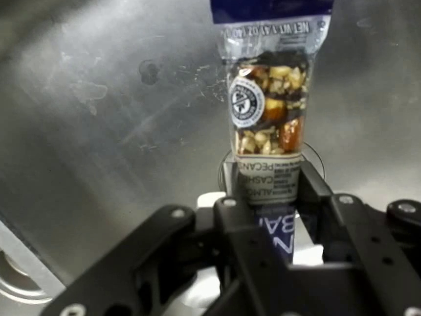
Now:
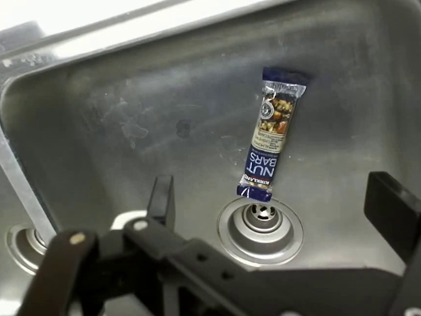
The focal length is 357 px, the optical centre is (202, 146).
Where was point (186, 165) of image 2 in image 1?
[164, 119]
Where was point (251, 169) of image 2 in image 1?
hidden
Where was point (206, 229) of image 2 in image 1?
[208, 193]
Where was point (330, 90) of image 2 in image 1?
out of view
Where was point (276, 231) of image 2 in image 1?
hidden
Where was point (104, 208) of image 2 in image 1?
[77, 196]
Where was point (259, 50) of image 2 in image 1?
out of view
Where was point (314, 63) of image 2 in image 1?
out of view
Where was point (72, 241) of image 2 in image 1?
on the gripper
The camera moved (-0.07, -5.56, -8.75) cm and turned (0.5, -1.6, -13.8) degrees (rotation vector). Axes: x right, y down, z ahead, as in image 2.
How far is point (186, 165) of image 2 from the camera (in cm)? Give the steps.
Same point in image 1: (164, 119)
Lens distortion: small
Without the rotation = (164, 119) rotated by (-0.5, 1.6, 13.8) degrees = (181, 115)
Shift in y = 115 − 165 = -50 px
Pixels from centre = 115 − 146 = -31 px
Depth = (focal length × move down − pixels from centre × move ahead) / shift = (357 × (-5.56) − (-31) × (-8.75)) / (-50) = (-1984.92 − 271.25) / (-50) = -2256.17 / (-50) = 45.1 cm
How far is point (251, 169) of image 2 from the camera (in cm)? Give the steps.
Same point in image 1: hidden, so can't triangulate
Estimated depth ≈ 42.2 cm
